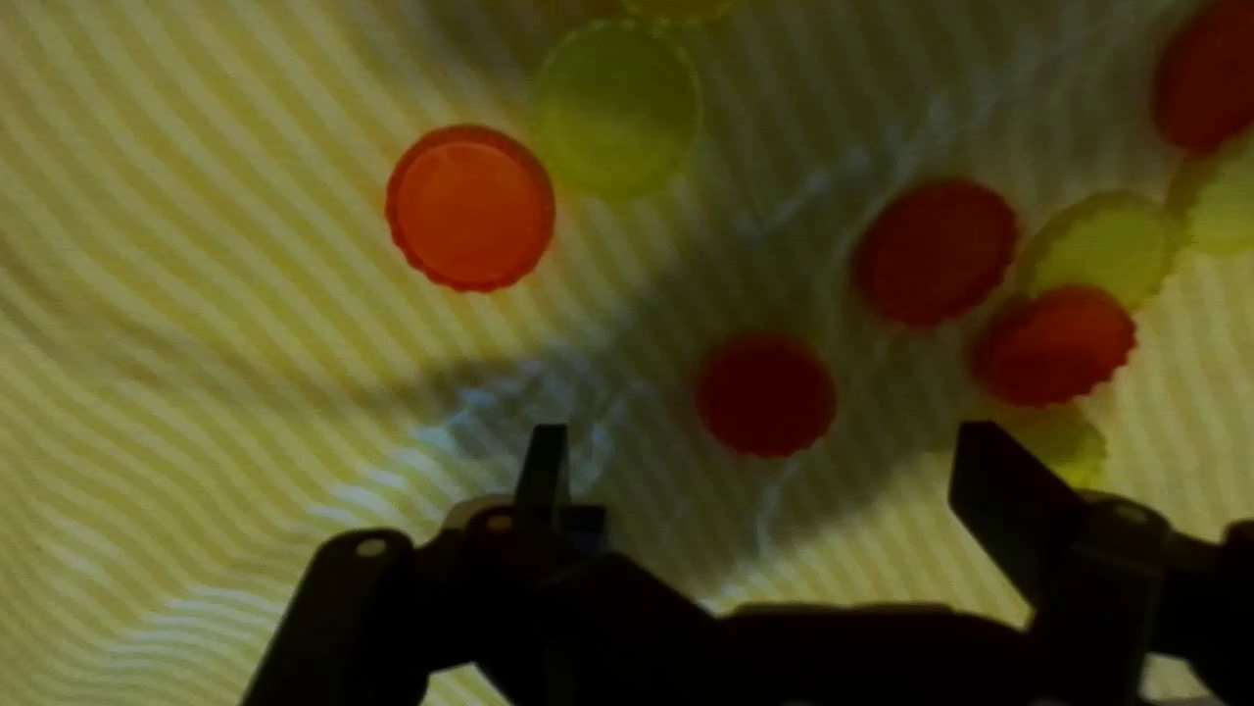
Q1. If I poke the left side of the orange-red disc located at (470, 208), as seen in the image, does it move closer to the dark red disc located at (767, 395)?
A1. yes

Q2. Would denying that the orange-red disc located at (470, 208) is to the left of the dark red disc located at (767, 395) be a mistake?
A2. yes

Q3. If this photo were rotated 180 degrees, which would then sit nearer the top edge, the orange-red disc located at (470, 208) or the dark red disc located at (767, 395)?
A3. the dark red disc

